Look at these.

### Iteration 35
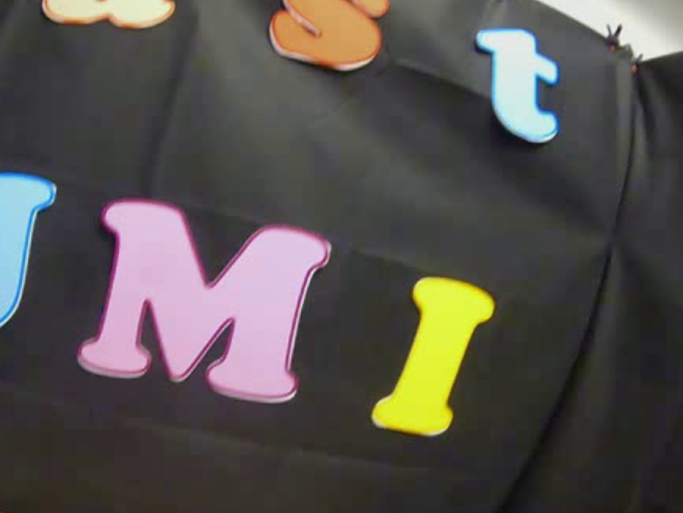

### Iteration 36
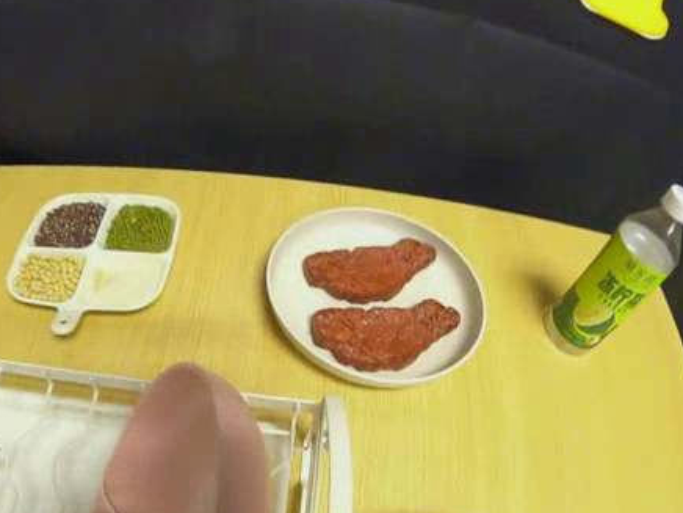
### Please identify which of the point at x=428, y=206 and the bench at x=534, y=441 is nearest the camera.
bench at x=534, y=441

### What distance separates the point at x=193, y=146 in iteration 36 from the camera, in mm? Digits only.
623

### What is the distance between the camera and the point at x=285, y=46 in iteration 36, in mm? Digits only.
529

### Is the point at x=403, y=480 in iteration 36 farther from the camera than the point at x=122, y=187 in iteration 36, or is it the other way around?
point at x=122, y=187 in iteration 36

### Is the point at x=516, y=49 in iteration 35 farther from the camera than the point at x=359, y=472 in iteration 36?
Yes

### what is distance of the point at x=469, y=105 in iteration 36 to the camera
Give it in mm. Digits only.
606

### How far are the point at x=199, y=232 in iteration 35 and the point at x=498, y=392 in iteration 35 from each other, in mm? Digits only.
615

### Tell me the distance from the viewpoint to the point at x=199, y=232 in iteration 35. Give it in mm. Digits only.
767

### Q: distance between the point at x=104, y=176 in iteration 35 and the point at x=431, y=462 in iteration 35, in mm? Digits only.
790

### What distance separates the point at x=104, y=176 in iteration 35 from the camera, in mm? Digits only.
728

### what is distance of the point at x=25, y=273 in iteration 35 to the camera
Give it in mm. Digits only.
692

